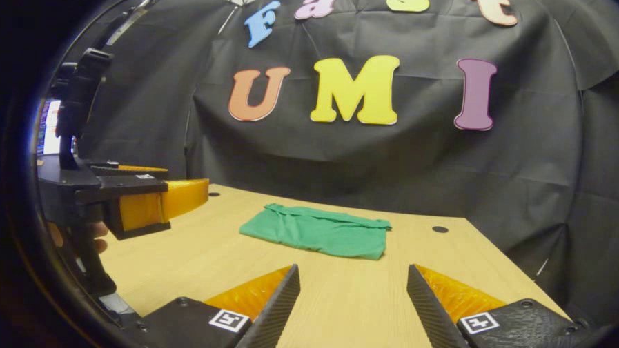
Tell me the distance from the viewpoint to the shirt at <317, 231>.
61.0 cm
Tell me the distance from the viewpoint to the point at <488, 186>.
60.0 cm
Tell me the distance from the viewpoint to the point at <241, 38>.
105.7 cm
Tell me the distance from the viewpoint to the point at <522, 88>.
45.5 cm
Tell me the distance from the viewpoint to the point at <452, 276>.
34.1 cm
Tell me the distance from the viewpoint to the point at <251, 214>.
73.4 cm
